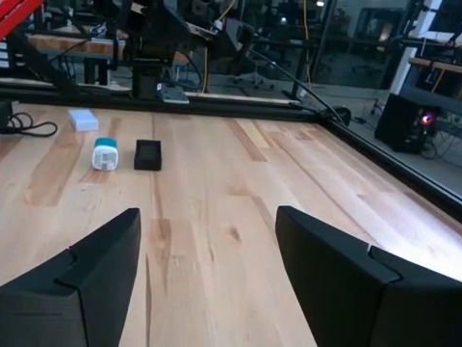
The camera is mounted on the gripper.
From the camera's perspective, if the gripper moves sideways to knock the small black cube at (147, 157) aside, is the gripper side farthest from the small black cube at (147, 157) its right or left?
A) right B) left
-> A
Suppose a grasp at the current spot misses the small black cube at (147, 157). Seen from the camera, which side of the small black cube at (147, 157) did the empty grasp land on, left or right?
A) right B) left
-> A
